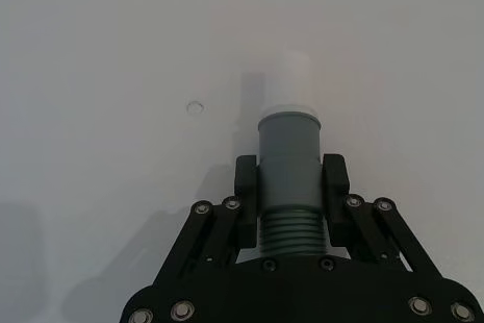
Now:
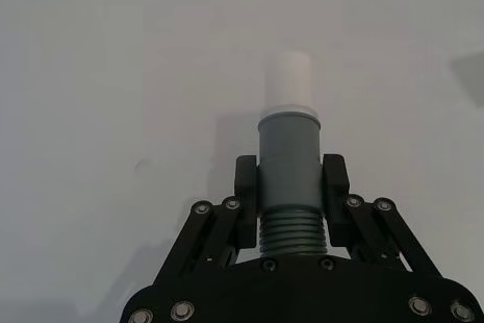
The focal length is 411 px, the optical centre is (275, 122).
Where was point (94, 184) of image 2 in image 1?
[141, 114]
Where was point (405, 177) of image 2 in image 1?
out of view
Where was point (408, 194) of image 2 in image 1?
out of view
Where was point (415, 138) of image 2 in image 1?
out of view
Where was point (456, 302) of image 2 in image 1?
on the gripper
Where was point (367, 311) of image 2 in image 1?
on the gripper
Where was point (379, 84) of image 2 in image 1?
out of view
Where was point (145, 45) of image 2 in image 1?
out of view
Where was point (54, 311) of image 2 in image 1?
[65, 241]
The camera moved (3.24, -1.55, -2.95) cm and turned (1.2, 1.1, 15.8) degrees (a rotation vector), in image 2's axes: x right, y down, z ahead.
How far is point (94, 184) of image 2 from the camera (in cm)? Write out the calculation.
Same point in image 1: (141, 114)
Lens distortion: small
With the camera's turn undone = (141, 114) rotated by (-1.2, -1.1, -15.8) degrees = (136, 161)
Parallax in x = 136 - 94 = 42 px
Pixels from centre = 136 - 275 = -139 px
Depth = (focal length * move right - pixels from centre * move ahead) / parallax = (411 * 3.24 - (-139) * (-2.95)) / 42 = (1331.64 - 410.05) / 42 = 921.59 / 42 = 21.9 cm
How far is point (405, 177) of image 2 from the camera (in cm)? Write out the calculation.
Same point in image 1: out of view, so can't triangulate
Estimated depth ~ 20.0 cm
